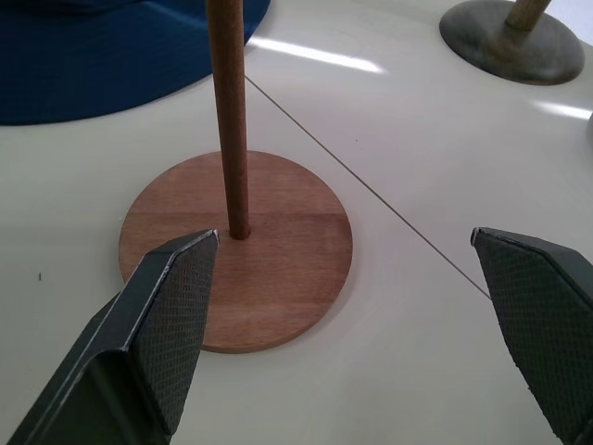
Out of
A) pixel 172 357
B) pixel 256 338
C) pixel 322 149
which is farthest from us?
pixel 322 149

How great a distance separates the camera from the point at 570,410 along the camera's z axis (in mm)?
66

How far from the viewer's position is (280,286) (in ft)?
0.71

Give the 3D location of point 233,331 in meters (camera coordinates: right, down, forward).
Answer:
(-0.031, 0.059, 0.197)

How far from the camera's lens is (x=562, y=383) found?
2.65 inches

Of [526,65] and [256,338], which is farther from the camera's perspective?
[526,65]

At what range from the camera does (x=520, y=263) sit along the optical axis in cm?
8.0

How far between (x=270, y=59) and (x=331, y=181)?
0.531 feet

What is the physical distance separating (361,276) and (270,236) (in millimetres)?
65

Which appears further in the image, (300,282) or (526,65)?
(526,65)

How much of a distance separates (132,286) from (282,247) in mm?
165

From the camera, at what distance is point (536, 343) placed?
7.5 centimetres

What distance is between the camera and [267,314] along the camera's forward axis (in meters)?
0.20

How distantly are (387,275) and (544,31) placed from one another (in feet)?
1.30

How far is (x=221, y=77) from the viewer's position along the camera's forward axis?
0.463 feet

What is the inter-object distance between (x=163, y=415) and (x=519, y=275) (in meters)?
0.08

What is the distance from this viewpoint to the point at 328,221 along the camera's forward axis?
246mm

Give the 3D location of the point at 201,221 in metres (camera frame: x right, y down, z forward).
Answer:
(-0.057, 0.000, 0.235)

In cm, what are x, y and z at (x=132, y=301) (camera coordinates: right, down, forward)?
(-2.8, 1.4, 6.4)

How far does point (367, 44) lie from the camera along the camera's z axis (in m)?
0.41

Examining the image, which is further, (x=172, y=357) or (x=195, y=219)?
(x=195, y=219)

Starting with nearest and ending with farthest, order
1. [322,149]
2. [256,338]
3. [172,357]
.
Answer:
[172,357]
[256,338]
[322,149]

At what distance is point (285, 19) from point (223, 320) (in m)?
0.35
